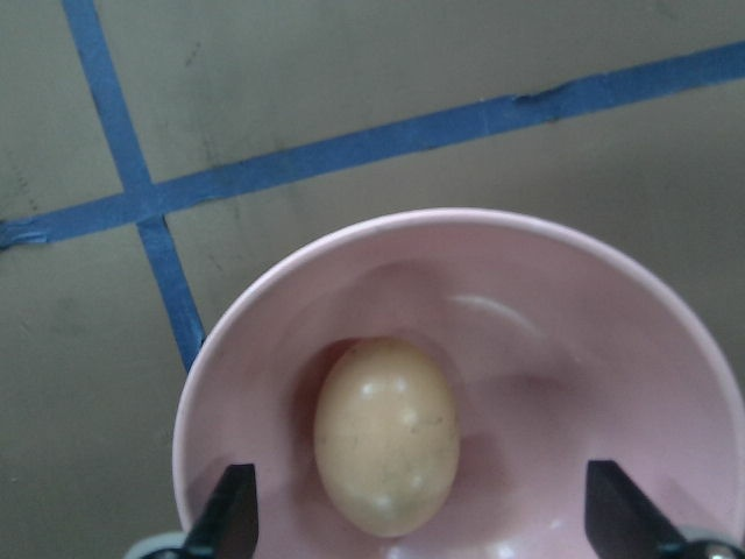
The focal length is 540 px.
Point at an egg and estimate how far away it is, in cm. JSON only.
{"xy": [384, 434], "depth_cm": 14.9}
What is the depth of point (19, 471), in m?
0.20
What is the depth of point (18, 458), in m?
0.20
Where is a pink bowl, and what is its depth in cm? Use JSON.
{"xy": [559, 327], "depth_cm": 15.5}
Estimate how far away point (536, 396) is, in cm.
16.9
